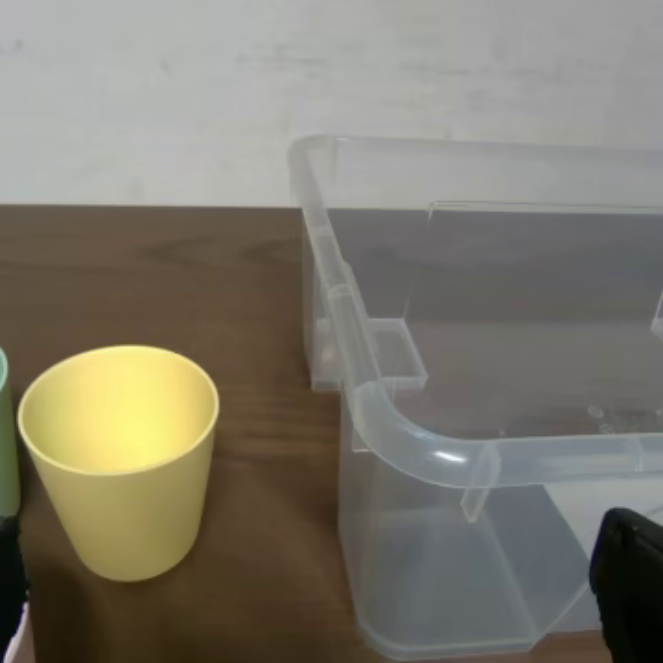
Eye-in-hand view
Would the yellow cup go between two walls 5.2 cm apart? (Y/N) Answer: N
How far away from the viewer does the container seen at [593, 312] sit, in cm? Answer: 45.8 cm
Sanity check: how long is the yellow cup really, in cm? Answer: 10.0 cm
